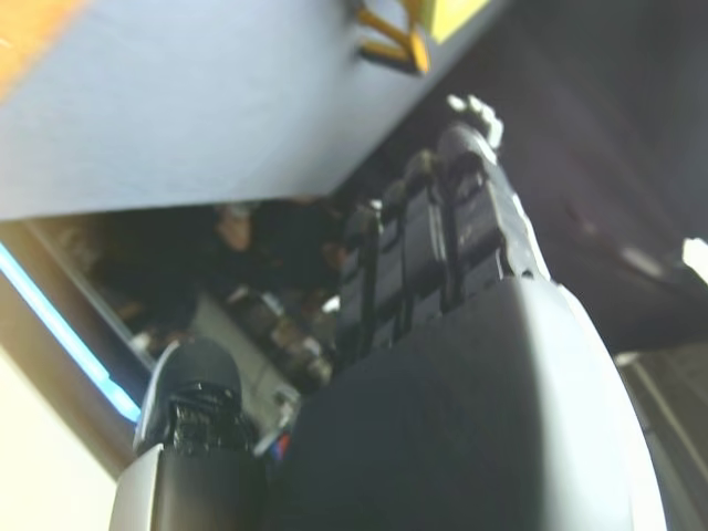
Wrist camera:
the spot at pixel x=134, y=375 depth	18 inches
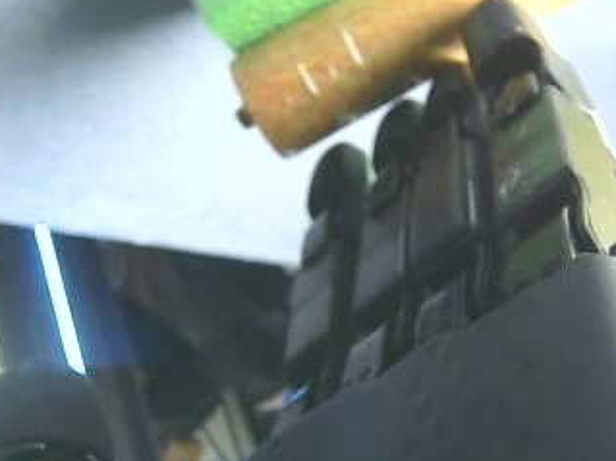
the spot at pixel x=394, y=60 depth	6 inches
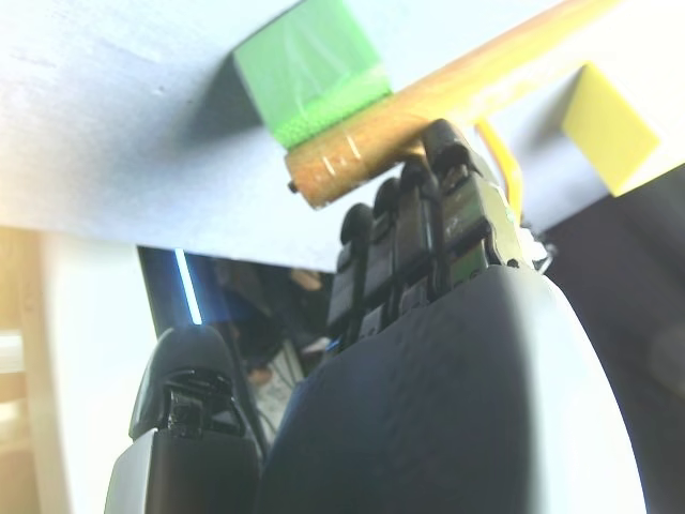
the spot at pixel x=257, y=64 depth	6 inches
